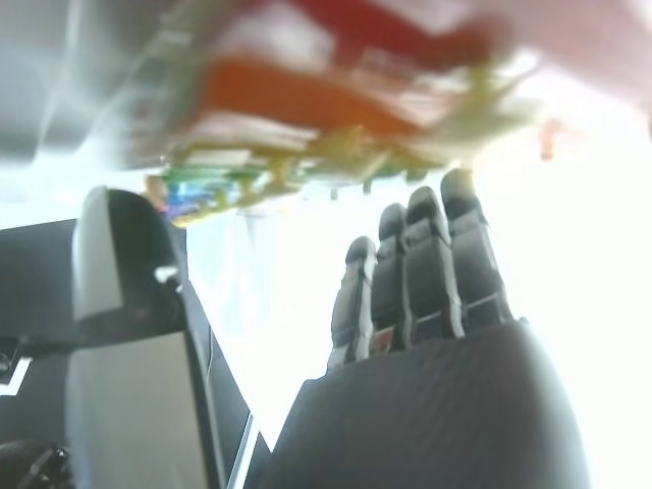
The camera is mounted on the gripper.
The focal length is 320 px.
### Depth reading at the spot at pixel 240,284 in cm? Answer in JSON.
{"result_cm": 44.4}

### Please tell me the depth of the spot at pixel 282,315 as seen from the camera. I need it in cm. Answer in JSON.
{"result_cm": 41.9}

### Not the pixel distance, the real one: how far is the spot at pixel 240,284 from the spot at pixel 282,315 in cm? Answer in JSON.
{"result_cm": 7.7}

